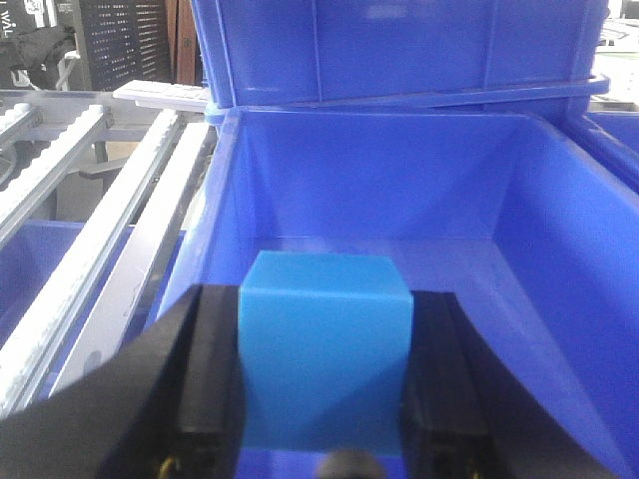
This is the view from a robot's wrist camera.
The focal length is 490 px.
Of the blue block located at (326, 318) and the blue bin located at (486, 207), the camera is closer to the blue block.
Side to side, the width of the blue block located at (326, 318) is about 1.3 inches.
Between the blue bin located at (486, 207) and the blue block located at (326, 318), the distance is 21.8 inches.
